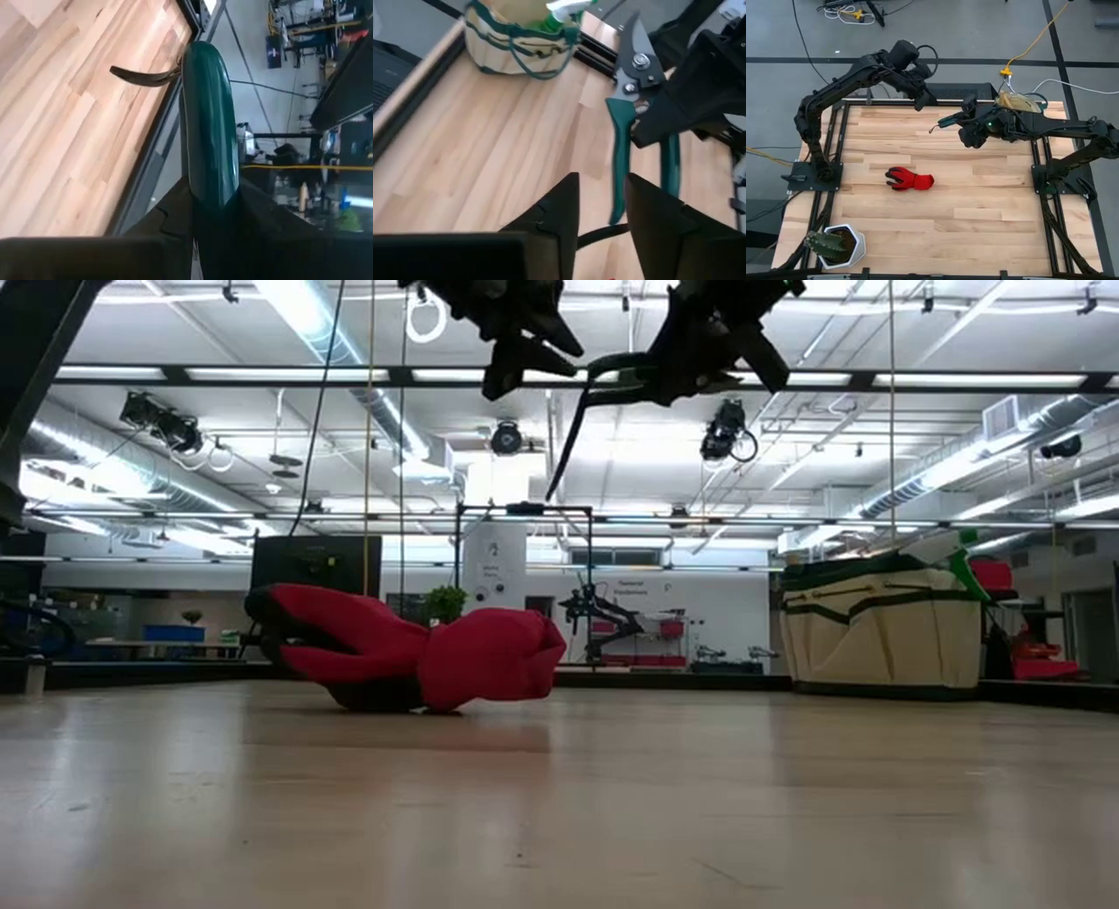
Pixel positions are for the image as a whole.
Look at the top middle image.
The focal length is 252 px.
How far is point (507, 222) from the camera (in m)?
0.393
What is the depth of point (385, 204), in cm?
33.6
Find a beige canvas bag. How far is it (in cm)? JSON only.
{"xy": [520, 43], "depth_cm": 39.5}
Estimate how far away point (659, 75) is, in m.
0.184
